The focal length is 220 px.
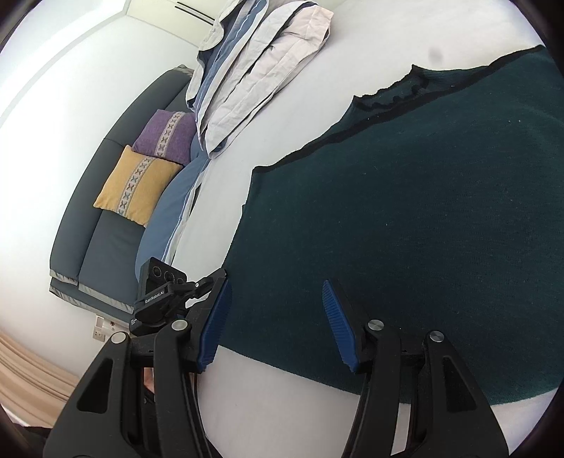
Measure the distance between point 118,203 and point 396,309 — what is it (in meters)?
1.36

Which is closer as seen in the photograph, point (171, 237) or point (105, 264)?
point (171, 237)

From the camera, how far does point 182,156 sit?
116.4cm

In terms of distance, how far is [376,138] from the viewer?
0.522 ft

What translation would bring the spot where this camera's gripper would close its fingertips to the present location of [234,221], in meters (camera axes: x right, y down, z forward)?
(-0.069, -0.050, 0.232)

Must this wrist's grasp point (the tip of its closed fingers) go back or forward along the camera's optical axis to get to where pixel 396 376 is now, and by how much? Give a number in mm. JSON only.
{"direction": "back", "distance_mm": 84}

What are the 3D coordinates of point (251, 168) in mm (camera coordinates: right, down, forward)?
(-44, -117, 406)

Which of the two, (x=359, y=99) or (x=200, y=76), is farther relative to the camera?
(x=200, y=76)

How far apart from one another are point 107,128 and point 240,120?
1.39 metres

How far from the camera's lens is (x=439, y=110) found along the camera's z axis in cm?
11.2

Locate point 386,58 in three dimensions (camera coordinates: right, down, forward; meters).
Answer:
(0.156, -0.238, 0.202)

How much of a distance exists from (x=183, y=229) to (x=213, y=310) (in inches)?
28.98

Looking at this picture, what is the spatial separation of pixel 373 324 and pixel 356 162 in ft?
0.46

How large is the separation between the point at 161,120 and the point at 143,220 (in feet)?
2.21

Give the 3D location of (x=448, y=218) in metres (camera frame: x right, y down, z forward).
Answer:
(0.095, -0.006, 0.091)

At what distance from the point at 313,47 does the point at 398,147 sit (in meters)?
0.47

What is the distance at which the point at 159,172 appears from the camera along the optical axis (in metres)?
1.12

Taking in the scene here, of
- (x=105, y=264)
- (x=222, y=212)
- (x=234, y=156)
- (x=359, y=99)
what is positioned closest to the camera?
(x=359, y=99)

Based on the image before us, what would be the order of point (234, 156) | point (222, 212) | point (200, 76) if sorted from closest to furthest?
1. point (222, 212)
2. point (234, 156)
3. point (200, 76)

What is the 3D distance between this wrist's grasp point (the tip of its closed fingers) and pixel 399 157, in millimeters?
126

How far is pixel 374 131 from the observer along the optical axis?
16.5 centimetres

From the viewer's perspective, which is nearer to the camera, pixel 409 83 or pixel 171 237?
pixel 409 83

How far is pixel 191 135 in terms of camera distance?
115.6 centimetres

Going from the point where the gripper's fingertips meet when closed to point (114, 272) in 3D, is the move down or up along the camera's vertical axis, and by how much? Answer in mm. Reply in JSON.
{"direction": "down", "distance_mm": 238}

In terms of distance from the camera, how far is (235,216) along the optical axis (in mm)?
363

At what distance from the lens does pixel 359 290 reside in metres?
0.13

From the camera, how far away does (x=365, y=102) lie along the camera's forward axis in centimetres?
19.5
